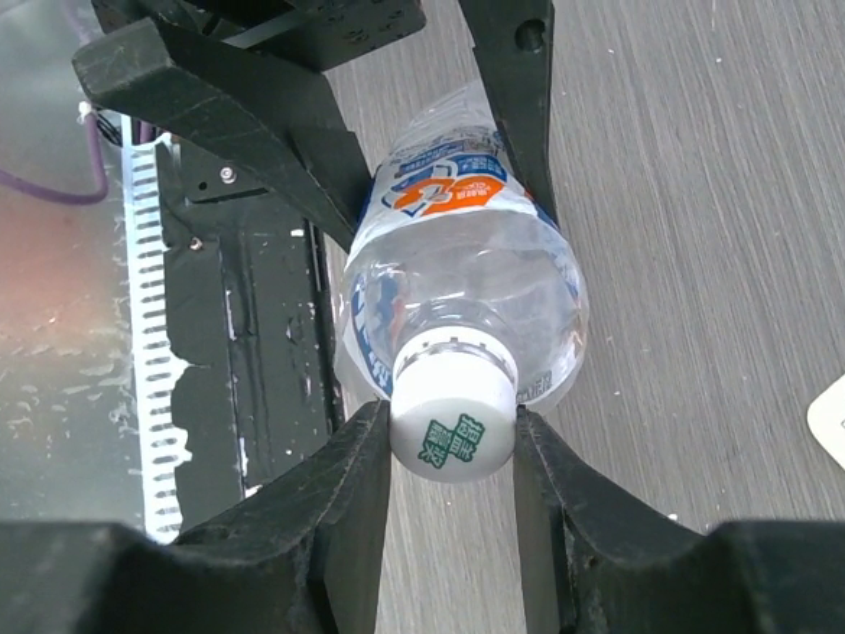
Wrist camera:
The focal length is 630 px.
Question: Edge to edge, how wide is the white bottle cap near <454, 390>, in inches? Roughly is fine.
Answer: Close to 1in.

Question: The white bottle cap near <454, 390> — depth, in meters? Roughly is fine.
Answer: Around 0.13m.

